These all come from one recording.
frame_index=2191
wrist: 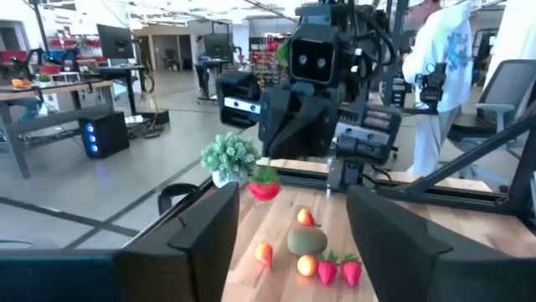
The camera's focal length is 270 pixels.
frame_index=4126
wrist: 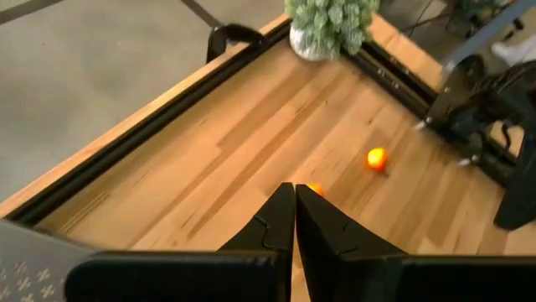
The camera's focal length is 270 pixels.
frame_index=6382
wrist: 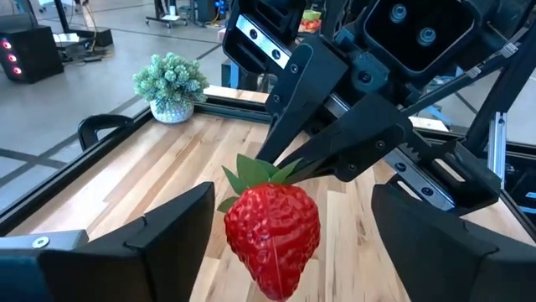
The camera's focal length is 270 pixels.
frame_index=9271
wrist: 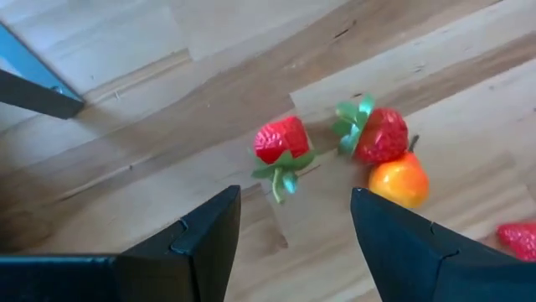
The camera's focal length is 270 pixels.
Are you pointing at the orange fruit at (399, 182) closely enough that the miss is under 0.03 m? No
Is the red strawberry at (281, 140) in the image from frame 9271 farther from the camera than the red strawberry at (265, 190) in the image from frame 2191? No
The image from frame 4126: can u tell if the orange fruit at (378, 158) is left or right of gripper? Right
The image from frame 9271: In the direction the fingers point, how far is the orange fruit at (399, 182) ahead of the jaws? 0.033 m
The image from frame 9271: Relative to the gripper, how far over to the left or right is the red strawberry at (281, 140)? Left 0.004 m
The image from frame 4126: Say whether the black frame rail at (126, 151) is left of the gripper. Yes
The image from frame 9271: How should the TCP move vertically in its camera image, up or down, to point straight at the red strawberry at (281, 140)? Up
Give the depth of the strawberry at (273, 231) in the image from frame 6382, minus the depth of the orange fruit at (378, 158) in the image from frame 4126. -0.363 m
